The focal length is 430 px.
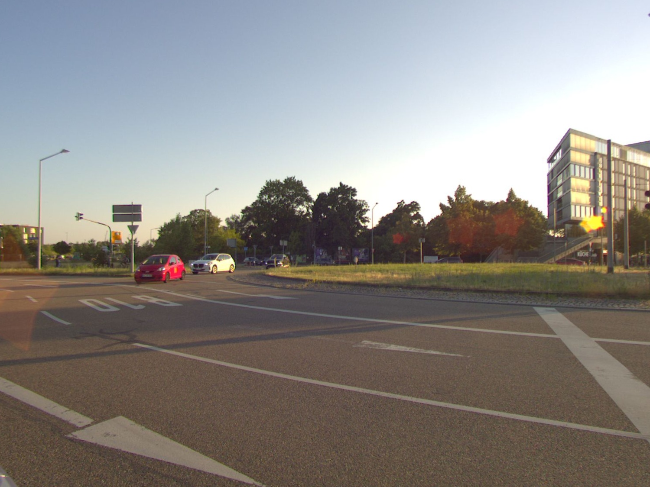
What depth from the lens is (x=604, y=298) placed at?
1216 cm

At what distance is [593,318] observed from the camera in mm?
9234

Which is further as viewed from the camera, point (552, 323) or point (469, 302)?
point (469, 302)

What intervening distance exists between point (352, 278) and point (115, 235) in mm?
41646

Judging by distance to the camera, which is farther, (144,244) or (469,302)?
(144,244)

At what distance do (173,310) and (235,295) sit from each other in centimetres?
423

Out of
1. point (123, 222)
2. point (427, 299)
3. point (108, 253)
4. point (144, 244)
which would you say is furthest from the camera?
point (144, 244)

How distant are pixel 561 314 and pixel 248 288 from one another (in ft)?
38.8

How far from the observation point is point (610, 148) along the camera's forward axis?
2854cm

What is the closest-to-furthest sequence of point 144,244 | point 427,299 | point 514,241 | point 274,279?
point 427,299 < point 274,279 < point 144,244 < point 514,241

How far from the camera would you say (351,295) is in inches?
567

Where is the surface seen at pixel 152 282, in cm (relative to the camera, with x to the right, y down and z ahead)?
(-884, 195, 2202)

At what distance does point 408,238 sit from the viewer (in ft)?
236

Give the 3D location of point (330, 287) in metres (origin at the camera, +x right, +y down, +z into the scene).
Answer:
(0.23, 1.67, 16.71)

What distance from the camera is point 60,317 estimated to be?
394 inches

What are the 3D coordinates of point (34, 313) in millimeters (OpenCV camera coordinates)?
(-7318, 1709, 10820)

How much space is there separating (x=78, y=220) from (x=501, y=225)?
197 ft

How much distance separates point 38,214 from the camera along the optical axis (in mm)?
36957

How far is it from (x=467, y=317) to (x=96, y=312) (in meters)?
8.92

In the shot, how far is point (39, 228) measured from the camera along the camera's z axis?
3697 centimetres

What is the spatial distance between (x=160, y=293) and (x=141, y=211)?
15982 millimetres

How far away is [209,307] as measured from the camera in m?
11.6

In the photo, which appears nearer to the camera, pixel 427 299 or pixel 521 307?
pixel 521 307
